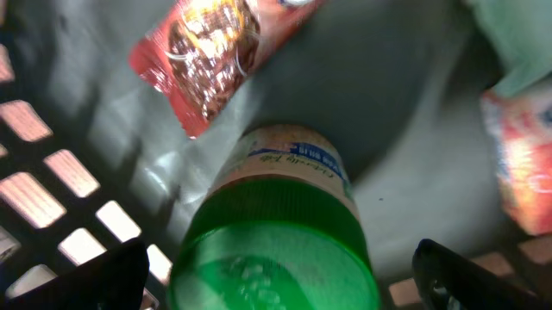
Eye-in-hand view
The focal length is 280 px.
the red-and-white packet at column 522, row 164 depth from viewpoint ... 125 mm
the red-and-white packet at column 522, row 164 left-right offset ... 111 mm to the right
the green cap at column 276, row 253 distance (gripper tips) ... 21 mm
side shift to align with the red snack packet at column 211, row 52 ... 28 mm to the left
